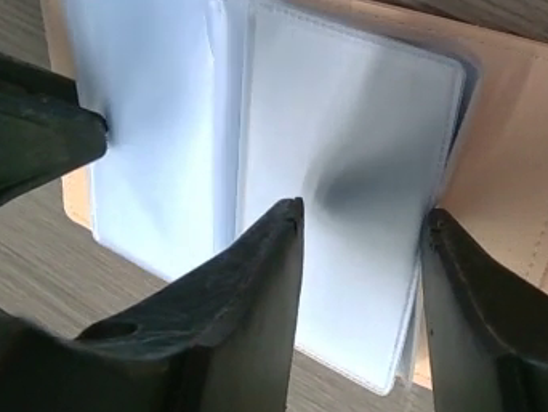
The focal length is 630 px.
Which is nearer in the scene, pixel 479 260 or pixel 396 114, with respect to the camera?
pixel 479 260

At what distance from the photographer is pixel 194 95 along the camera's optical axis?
6.60 inches

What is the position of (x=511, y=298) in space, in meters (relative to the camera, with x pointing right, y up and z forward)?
(0.034, -0.013, 0.087)

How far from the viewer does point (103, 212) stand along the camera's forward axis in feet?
0.697

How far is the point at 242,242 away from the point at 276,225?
0.013 metres

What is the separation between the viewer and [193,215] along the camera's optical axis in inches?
7.42

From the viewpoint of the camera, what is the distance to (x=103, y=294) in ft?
0.824

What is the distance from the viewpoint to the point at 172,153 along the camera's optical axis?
0.182 metres

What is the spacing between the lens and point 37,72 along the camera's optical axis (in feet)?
0.606

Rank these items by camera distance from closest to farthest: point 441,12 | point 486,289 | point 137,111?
point 486,289, point 441,12, point 137,111

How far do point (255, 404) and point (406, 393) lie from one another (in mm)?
104

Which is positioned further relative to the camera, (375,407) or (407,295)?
(375,407)

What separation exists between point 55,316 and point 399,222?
0.178 meters

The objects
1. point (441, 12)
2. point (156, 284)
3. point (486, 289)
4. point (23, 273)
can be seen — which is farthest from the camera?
point (23, 273)

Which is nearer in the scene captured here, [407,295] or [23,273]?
[407,295]

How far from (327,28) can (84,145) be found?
0.271 ft

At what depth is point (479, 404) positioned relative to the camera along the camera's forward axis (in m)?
0.074

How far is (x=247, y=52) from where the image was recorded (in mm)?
153

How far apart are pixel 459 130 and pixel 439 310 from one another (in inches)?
1.69

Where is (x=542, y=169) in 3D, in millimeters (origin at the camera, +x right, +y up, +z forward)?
(59, 8, 131)

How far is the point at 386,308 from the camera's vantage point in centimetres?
16.5

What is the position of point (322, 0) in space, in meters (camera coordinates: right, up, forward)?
(0.011, 0.047, 0.142)
